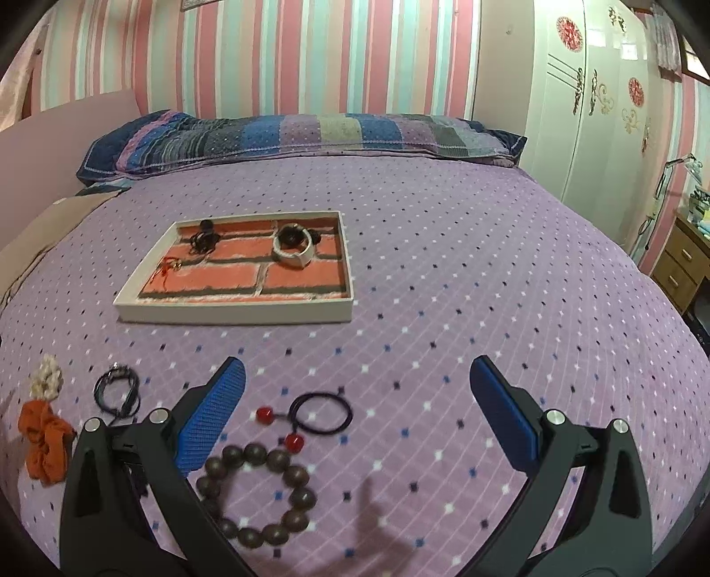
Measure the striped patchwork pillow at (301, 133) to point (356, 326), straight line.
0.928 m
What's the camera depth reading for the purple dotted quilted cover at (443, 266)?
0.421 m
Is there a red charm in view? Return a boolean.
True
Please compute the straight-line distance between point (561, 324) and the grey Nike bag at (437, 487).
Not in view
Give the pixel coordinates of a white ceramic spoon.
Not in this picture
